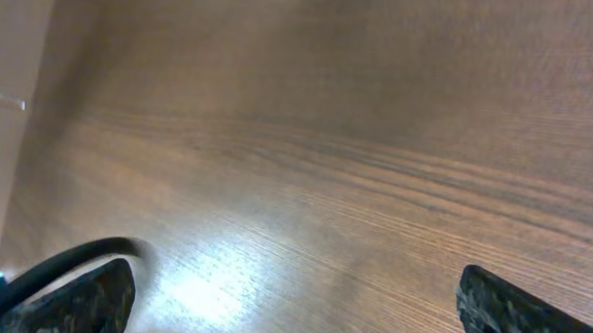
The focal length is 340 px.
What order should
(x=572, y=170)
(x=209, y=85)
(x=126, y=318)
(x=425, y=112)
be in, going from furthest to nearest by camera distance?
(x=209, y=85), (x=425, y=112), (x=572, y=170), (x=126, y=318)

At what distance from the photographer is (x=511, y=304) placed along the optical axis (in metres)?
0.072

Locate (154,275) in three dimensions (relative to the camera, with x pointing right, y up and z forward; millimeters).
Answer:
(-175, -135, 414)

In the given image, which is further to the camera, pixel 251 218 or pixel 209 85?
pixel 209 85

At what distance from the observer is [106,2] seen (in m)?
0.615

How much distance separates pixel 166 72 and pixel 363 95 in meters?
0.307

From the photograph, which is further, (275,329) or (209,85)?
(209,85)

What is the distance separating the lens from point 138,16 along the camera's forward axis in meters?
0.531

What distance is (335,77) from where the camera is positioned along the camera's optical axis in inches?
11.56

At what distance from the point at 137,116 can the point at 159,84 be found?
63 mm

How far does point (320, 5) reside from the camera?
1.028 ft

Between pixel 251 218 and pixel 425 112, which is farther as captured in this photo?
pixel 251 218

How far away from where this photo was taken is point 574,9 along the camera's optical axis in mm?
197

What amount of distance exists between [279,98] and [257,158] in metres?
0.064

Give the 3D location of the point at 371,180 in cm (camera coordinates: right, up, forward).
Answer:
(5.9, -1.1, 26.2)

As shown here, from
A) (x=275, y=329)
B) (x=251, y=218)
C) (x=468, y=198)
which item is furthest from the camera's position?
(x=251, y=218)

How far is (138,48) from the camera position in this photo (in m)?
0.515

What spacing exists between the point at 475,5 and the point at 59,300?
0.278m

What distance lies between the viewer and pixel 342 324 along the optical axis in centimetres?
26.1

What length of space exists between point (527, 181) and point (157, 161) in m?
0.406

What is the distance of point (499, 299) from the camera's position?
0.076m

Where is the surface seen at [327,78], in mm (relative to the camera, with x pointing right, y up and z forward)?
(28, 79, 298)

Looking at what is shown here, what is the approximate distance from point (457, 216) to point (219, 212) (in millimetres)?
235
